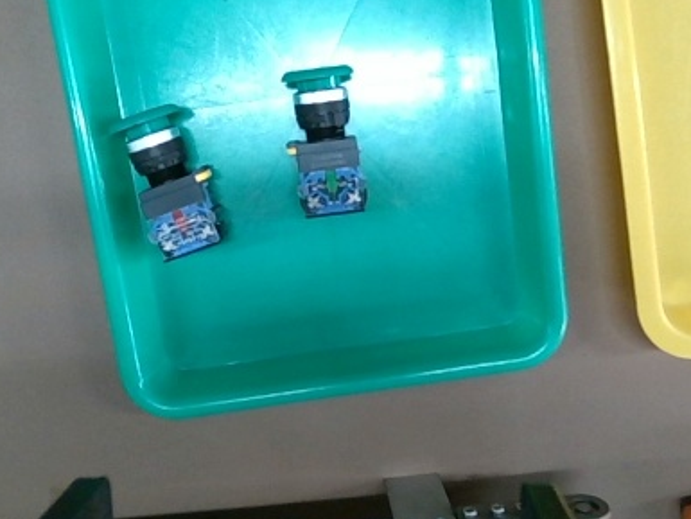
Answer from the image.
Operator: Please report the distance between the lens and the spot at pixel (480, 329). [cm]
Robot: The camera is 41.3 centimetres from the spot at pixel (480, 329).
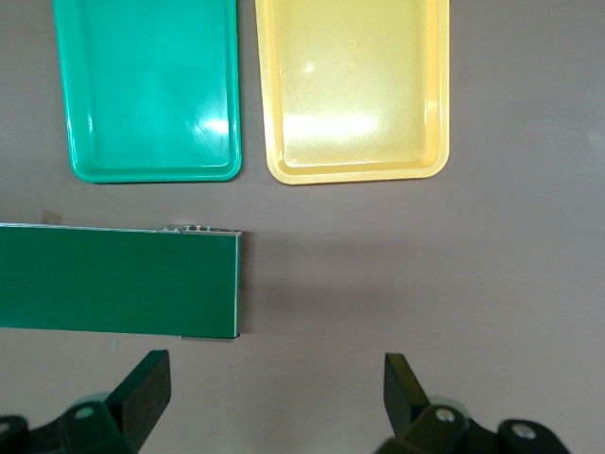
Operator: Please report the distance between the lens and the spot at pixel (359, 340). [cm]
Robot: The camera is 59.5 centimetres from the spot at pixel (359, 340).
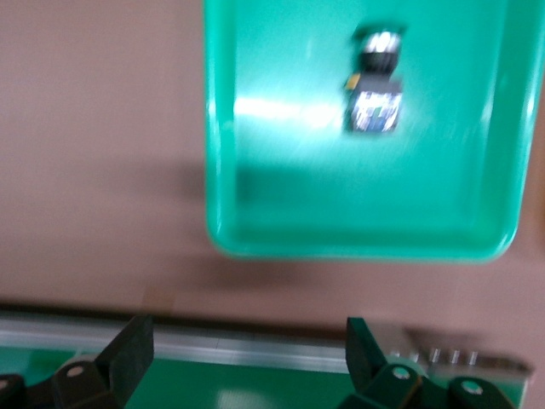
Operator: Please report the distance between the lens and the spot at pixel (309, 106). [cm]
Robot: The camera is 27.4 centimetres from the spot at pixel (309, 106).
